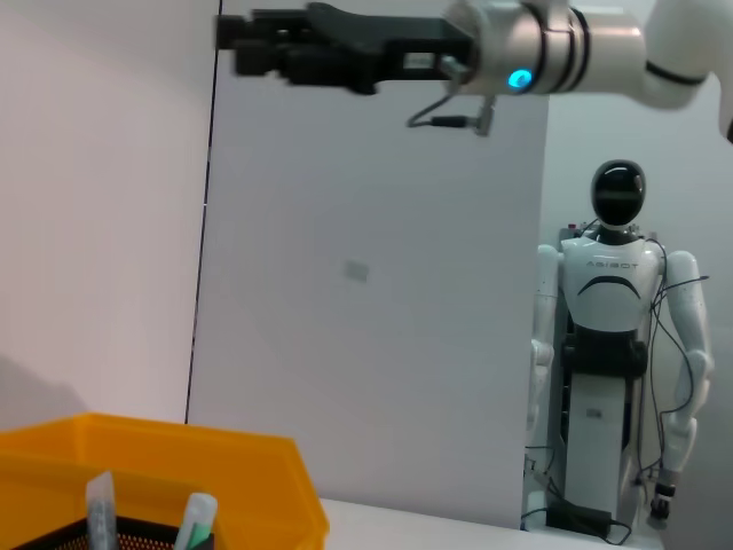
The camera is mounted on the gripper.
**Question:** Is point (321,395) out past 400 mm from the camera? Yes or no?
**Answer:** Yes

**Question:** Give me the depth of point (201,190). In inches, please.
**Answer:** 33.5

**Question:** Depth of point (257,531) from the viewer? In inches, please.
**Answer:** 20.4

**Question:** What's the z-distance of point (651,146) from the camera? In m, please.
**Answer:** 2.626

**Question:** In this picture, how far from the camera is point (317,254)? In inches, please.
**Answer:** 32.5

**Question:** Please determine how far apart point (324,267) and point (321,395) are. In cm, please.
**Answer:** 15.1

